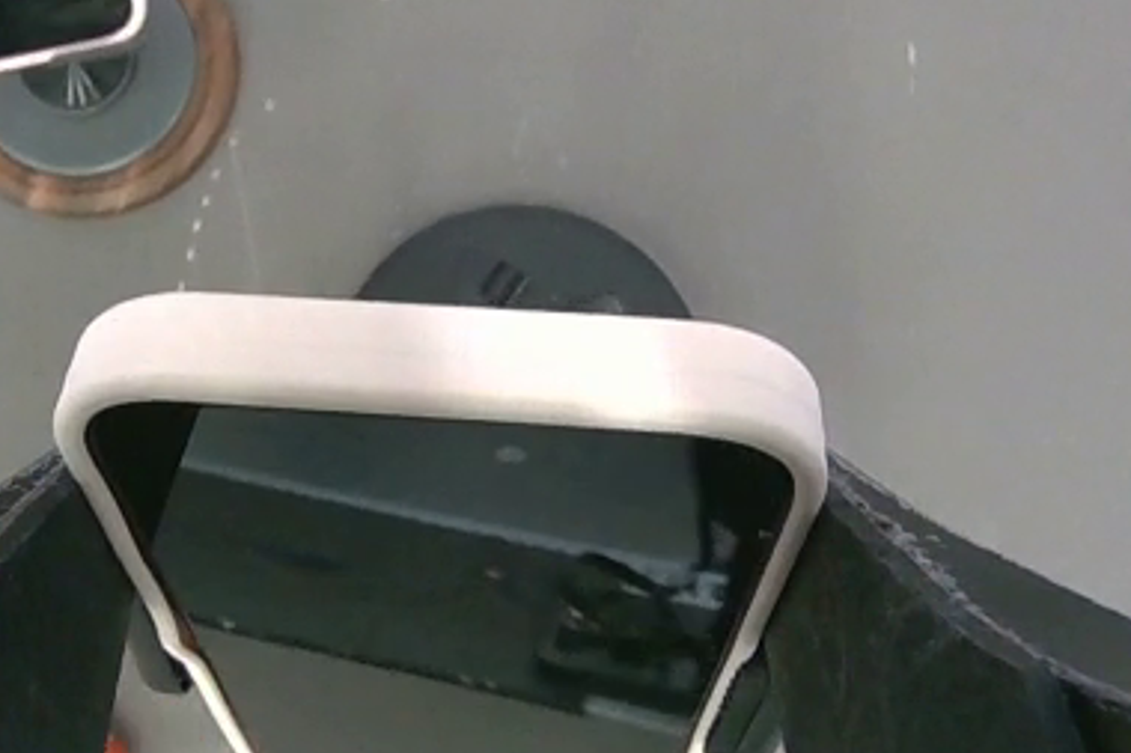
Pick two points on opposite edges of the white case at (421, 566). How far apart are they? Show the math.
True size ≈ 7.3 cm
Edges: (116, 550), (781, 586)
Size in pixels = √((781 - 116)² + (586 - 550)²) = 666 px
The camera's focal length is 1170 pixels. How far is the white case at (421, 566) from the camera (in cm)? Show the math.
Depth = focal length · true size / size in pixels = 1170 · 7.3 / 666 = 12.8 cm
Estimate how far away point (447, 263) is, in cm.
34.9
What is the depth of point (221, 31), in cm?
36.1
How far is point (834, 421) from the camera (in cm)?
36.5
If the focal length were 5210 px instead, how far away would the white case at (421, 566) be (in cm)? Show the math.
Depth = focal length · true size / size in pixels = 5210 · 7.3 / 666 = 57.1 cm
